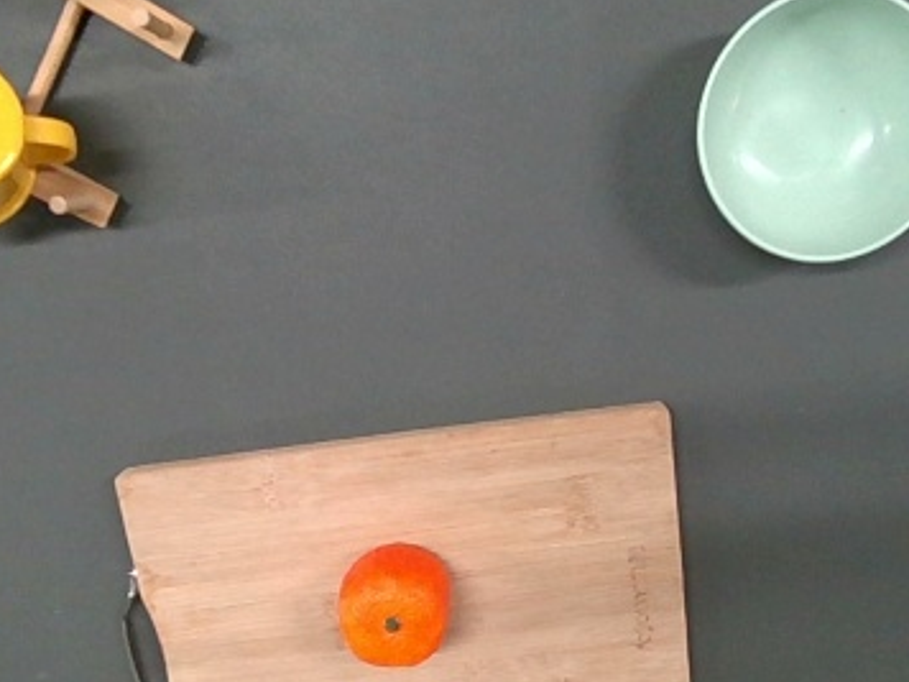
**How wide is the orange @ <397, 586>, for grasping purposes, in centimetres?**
6.2 cm

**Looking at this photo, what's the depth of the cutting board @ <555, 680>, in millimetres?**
622 mm

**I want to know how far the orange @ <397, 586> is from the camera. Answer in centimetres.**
55.1 cm

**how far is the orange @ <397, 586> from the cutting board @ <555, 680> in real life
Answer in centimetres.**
13.7 cm

